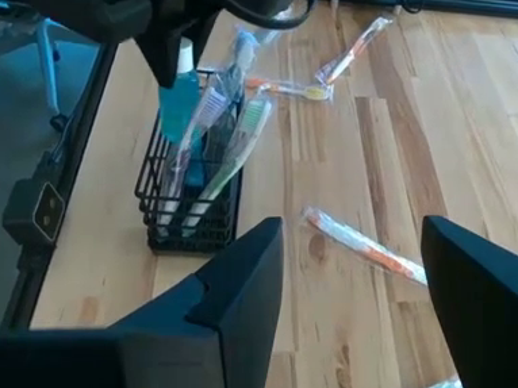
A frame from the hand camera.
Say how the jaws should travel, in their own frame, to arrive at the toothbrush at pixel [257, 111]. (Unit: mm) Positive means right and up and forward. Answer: -55, -25, 209
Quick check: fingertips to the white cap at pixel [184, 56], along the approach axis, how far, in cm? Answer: 23.8
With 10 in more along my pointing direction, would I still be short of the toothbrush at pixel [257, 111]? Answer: no
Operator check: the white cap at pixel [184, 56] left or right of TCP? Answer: left
